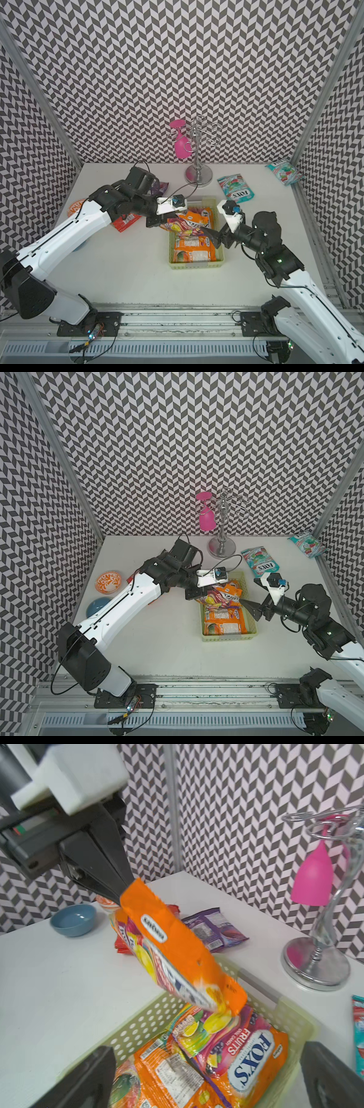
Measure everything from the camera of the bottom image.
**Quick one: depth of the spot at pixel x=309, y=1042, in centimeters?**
8.4 cm.

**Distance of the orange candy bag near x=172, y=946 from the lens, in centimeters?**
15.0 cm.

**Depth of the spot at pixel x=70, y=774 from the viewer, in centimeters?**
10.4 cm.

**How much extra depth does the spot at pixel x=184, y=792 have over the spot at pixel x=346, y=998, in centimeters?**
33.7 cm.

